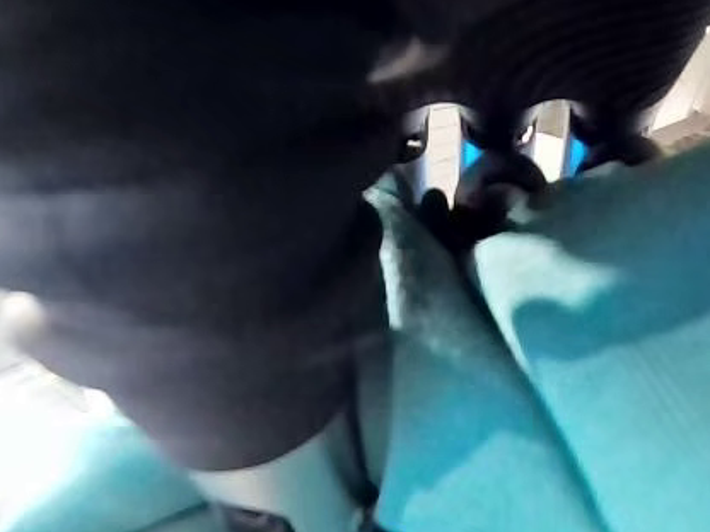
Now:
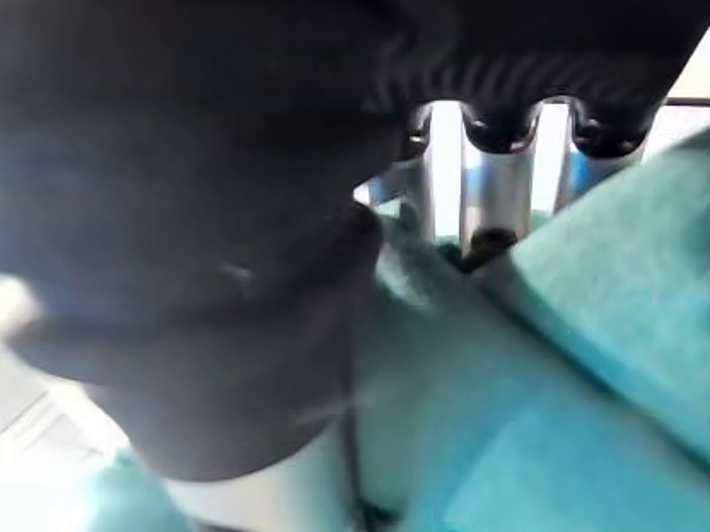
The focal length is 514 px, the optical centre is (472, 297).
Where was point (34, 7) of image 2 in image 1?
on the gripper
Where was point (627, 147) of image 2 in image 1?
on the gripper
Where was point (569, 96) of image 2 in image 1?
on the gripper
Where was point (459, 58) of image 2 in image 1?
on the gripper
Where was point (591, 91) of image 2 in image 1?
on the gripper
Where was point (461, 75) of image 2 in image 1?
on the gripper
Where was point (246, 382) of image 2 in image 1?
on the gripper
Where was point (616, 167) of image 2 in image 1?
on the gripper
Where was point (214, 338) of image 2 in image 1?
on the gripper
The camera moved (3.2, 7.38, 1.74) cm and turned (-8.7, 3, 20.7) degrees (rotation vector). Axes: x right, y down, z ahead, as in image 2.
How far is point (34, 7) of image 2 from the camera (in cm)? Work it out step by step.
Same point in image 1: it moves with the camera, so can't triangulate
Estimated depth ≈ 3.8 cm
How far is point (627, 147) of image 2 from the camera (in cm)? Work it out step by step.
Same point in image 1: it moves with the camera, so can't triangulate
Estimated depth ≈ 9.2 cm
